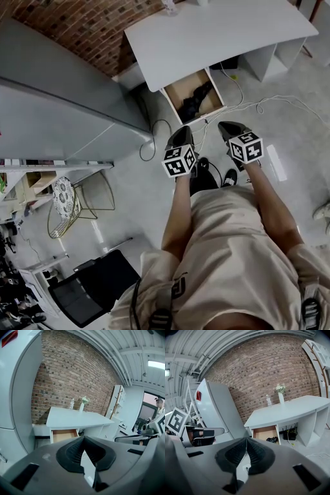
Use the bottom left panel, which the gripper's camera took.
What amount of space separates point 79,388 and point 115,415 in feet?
6.391

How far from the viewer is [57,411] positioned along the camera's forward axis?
646mm

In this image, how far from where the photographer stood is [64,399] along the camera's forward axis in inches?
33.42

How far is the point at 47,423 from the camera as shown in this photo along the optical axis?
1.101ft

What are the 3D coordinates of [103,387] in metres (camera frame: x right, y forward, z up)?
(0.624, 1.263, 0.731)

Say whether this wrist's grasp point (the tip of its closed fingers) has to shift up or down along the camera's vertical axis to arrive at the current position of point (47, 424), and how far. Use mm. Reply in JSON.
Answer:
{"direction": "down", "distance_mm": 41}

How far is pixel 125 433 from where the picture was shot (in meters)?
1.923

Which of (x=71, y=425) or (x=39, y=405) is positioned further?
(x=39, y=405)

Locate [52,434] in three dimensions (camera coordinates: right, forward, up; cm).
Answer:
(-29.3, 40.2, -21.3)

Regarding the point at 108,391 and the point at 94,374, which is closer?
the point at 94,374

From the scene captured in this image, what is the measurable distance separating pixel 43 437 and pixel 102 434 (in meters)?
1.354

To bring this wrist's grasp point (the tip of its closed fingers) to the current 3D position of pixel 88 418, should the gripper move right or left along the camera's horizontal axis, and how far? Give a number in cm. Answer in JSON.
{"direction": "right", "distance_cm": 7.9}

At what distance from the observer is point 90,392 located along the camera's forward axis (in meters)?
1.097

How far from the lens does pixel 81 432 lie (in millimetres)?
1257

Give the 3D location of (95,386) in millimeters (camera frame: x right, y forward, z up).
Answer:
(324, 1106, 647)

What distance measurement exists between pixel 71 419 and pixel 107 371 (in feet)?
5.470

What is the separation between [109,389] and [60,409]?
1606 millimetres

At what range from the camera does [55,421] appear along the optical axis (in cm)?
41.1

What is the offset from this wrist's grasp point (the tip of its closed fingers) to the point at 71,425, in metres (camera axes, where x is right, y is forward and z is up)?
(-0.107, 0.321, -0.063)

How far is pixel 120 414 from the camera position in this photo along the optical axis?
205.3cm

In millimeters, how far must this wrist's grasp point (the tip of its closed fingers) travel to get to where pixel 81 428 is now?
1121

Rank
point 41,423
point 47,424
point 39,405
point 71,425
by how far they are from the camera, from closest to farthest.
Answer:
point 47,424
point 71,425
point 39,405
point 41,423

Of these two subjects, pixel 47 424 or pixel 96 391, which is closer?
pixel 47 424

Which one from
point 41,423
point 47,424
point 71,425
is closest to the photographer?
point 47,424

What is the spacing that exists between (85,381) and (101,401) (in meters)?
0.797

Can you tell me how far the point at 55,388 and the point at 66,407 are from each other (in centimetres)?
40.9

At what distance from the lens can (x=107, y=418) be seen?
106.2 centimetres
